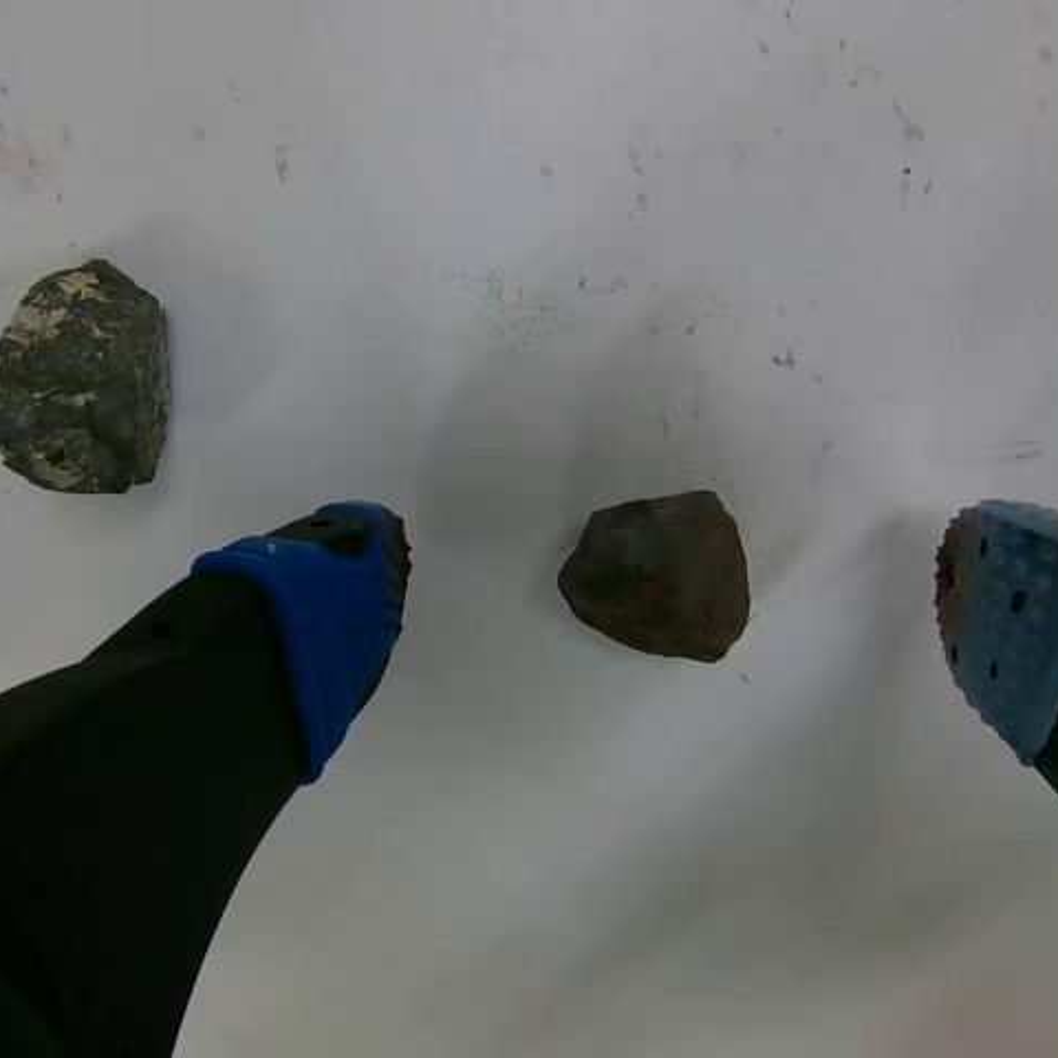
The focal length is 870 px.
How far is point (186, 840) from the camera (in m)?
0.08
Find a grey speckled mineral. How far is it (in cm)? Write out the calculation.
Position in the image: (69, 375)
Edge pixels: (51, 490), (107, 263)
Size in pixels = sqrt((107 - 51)**2 + (490 - 263)**2) = 234 px
Real size ~ 2.9 cm
Distance from the camera = focal length * real size / size in pixels = 870 * 2.9 / 234 = 10.8 cm
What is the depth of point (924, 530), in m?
0.12
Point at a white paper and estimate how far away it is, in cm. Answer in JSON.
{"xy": [616, 177], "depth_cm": 10.6}
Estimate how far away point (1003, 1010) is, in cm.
16.6
